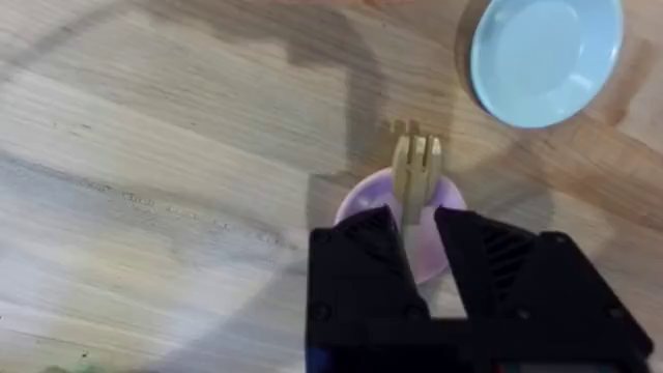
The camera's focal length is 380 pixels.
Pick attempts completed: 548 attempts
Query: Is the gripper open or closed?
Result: The gripper is open, with a gap between its two fingers.
Query: what depth is the spot at pixel column 213, row 231 at
Result: 22.1 cm
Query: How much farther away does the spot at pixel column 600, row 227 sit than the spot at pixel column 352, row 152?
Result: 3.7 cm
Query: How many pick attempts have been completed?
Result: 548 pick attempts have been completed.
Query: closer to camera: the spot at pixel column 657, row 283 or the wooden fork at column 415, row 170?
Result: The wooden fork at column 415, row 170
Query: Check which of the pink plate at column 425, row 246 and the spot at pixel column 219, row 19 is farther from the camera.
Result: The pink plate at column 425, row 246
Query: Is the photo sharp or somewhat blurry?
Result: The photo is somewhat blurry, with soft detail.
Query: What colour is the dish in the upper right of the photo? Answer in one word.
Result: Blue
